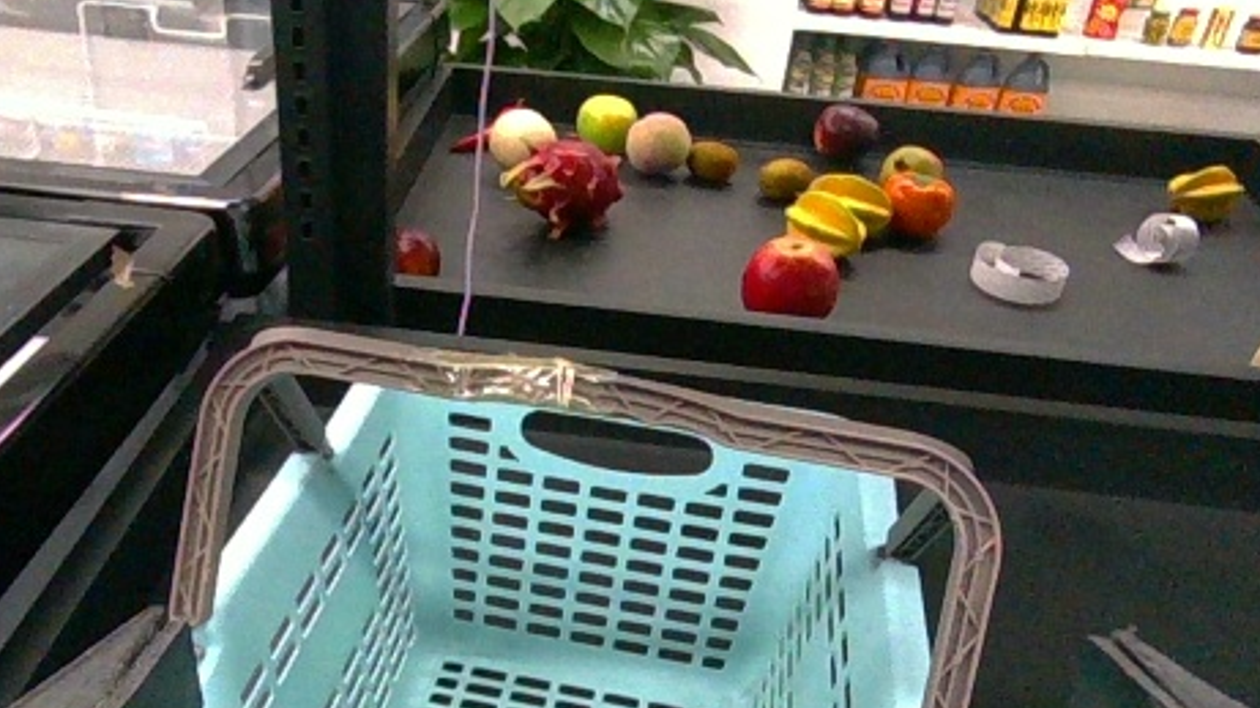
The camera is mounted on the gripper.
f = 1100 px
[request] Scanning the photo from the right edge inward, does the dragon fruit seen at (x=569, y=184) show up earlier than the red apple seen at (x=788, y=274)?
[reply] No.
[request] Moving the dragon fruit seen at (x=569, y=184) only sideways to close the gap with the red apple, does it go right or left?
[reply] Right.
